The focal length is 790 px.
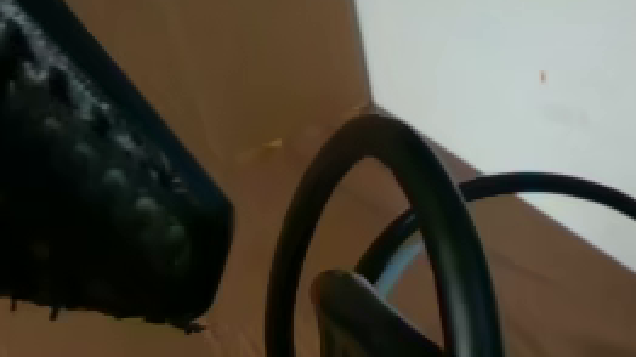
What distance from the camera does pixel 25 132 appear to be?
9.3 cm

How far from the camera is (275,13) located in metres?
0.968

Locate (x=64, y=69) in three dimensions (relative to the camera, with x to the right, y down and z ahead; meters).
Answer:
(-0.026, -0.011, 0.088)

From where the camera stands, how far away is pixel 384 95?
3.433ft

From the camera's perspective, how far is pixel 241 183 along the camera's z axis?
996 millimetres

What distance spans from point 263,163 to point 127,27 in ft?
0.759

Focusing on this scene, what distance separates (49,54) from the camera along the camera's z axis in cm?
8.8

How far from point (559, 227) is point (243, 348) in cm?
33.8

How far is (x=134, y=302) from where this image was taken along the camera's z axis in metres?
0.092

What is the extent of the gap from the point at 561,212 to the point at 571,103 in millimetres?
139

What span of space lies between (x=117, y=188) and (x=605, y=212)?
700 mm

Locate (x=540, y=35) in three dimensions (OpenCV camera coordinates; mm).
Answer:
(203, -132, 701)

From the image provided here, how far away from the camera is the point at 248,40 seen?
96.7 centimetres

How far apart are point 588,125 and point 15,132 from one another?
0.660 metres

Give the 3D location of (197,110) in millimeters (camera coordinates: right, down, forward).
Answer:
(-136, -80, 978)

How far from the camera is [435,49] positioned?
0.880m

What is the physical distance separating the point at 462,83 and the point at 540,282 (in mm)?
245

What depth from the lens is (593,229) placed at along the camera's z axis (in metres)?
0.751
